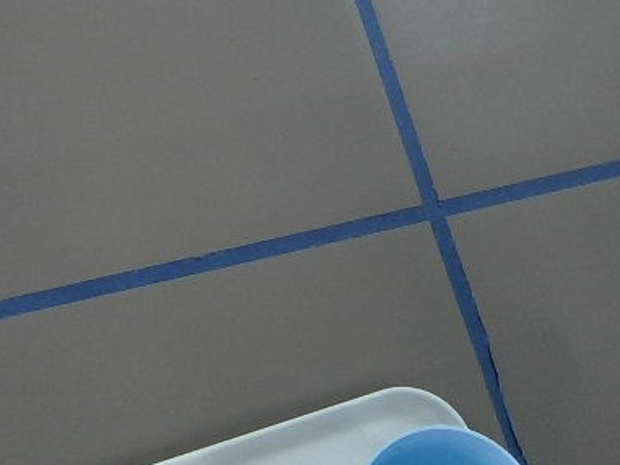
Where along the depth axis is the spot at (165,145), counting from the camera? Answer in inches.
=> 17
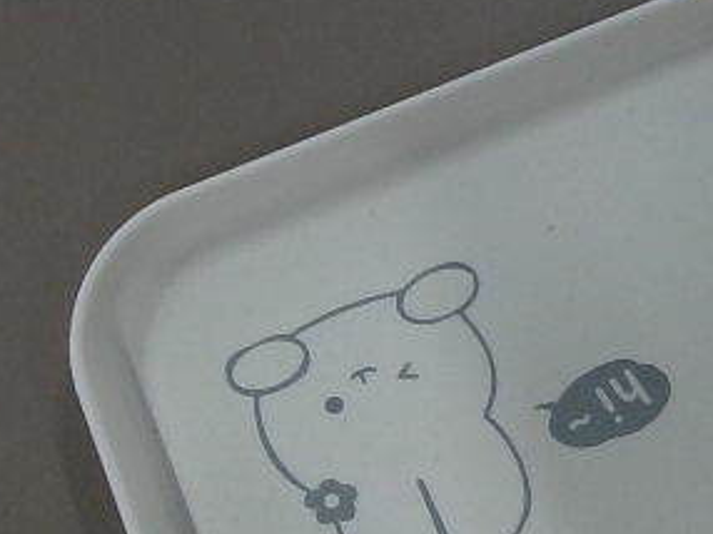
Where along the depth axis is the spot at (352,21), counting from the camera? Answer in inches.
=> 12
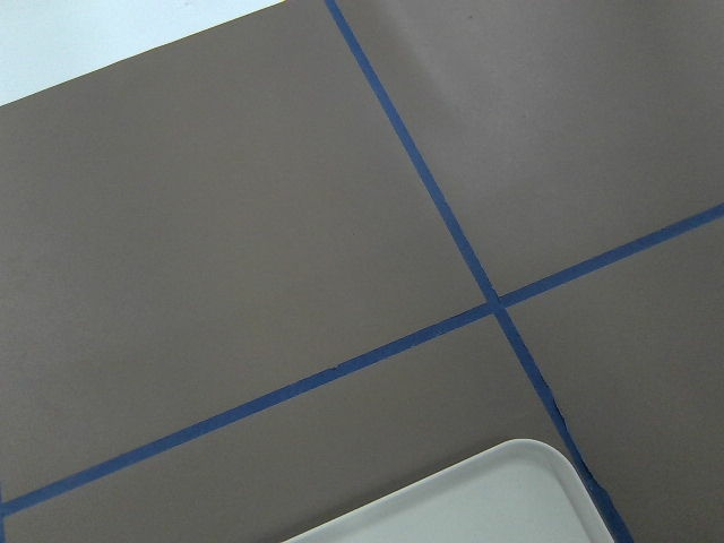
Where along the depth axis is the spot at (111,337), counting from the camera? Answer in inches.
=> 17
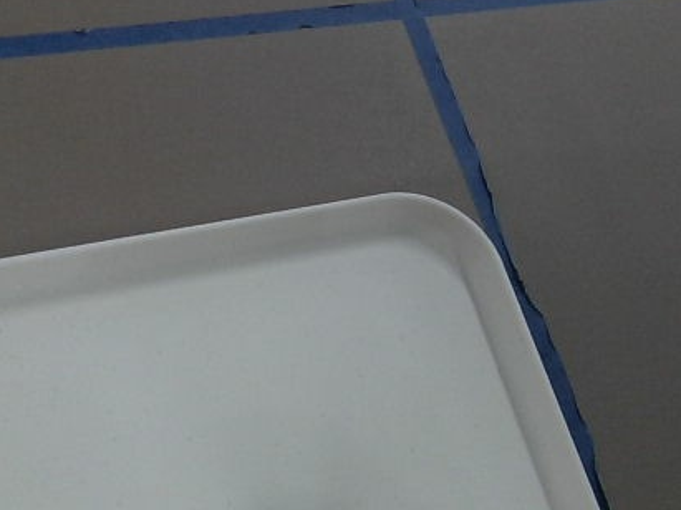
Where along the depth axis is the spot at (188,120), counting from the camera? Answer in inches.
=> 11
